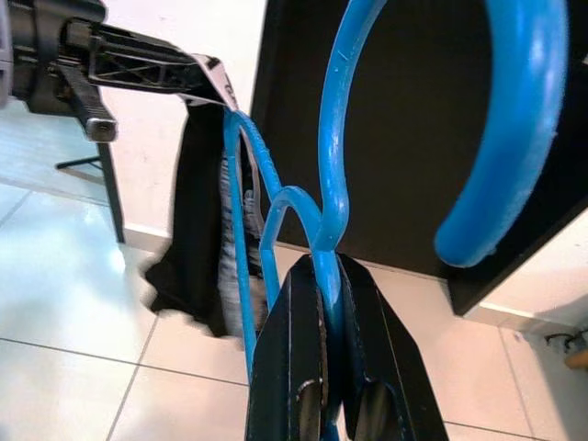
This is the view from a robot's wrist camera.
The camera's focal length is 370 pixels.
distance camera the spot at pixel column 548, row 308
About 109.0 cm

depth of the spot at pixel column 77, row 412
About 80.3 cm

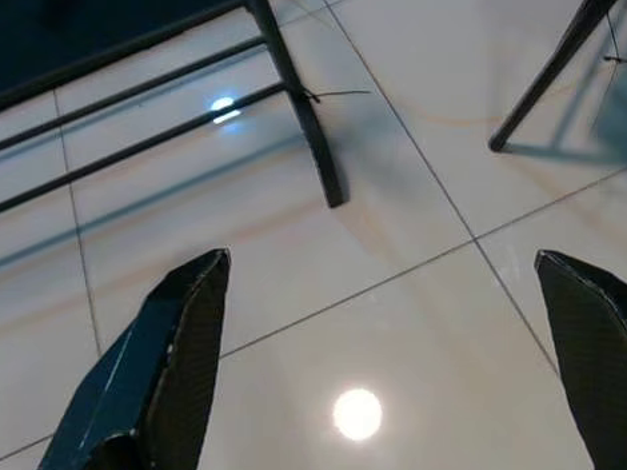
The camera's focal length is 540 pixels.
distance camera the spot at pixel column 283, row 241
About 84.1 cm

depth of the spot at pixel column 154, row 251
About 87.5 cm

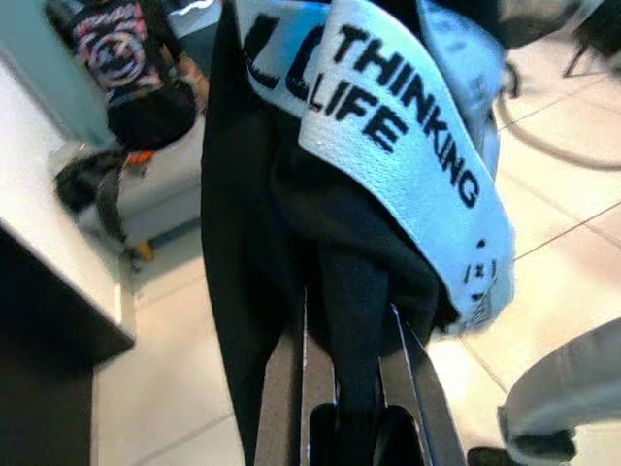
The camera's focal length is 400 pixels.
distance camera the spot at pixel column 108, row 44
About 132.7 cm

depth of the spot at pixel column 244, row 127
About 10.8 cm

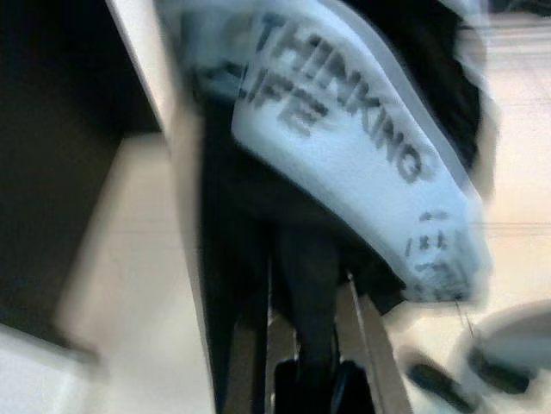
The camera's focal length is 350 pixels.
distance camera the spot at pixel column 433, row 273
About 10.7 cm

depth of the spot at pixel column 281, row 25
About 7.9 cm

